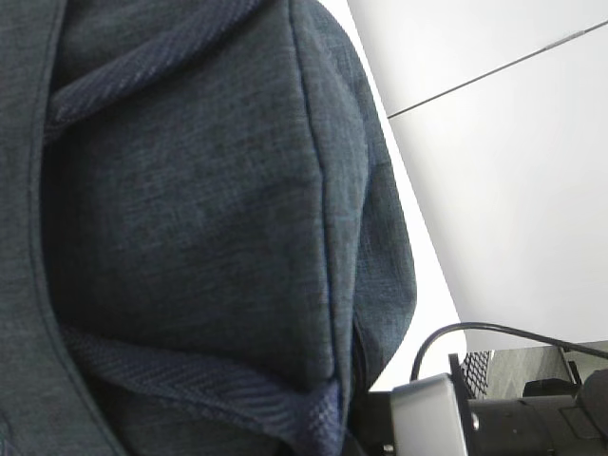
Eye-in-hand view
What's the z-distance of the spot at pixel (543,64) from the camera? I need it in inches.
24.2 in.
What's the z-distance of the spot at pixel (556,75) from the camera? I need it in inches.
24.0 in.
What's the z-distance of the spot at pixel (515,298) from the camera? I need it in inches.
27.7 in.
What's the z-distance of the spot at pixel (525,315) from the camera? I need it in inches.
27.6 in.
